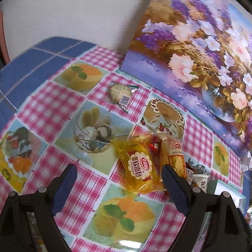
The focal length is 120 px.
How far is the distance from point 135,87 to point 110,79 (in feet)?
0.230

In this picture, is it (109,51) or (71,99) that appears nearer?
(71,99)

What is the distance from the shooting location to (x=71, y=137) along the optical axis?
0.203m

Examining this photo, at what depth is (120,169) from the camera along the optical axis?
0.200 metres

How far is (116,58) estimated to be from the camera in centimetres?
35.7

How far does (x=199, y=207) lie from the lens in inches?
2.04

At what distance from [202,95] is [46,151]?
0.398 m

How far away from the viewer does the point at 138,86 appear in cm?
31.1

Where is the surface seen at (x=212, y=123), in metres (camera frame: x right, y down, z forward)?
(0.280, -0.012, 0.312)

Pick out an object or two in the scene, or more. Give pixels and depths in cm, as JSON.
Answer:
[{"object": "orange packet", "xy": [175, 157], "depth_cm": 18.0}, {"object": "flower painting", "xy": [206, 58], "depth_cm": 21.6}, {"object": "small red sweet", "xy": [155, 144], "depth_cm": 22.0}, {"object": "pink checked cloth", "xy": [45, 101], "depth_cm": 22.1}]

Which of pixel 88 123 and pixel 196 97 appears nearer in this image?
pixel 88 123

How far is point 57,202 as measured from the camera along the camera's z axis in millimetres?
60

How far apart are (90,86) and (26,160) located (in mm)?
221

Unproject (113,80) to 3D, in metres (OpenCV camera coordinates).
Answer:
(-0.031, -0.121, 0.298)

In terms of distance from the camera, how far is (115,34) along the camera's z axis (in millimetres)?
339

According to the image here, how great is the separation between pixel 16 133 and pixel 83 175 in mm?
172

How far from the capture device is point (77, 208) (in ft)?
0.487

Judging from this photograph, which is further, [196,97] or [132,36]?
[132,36]
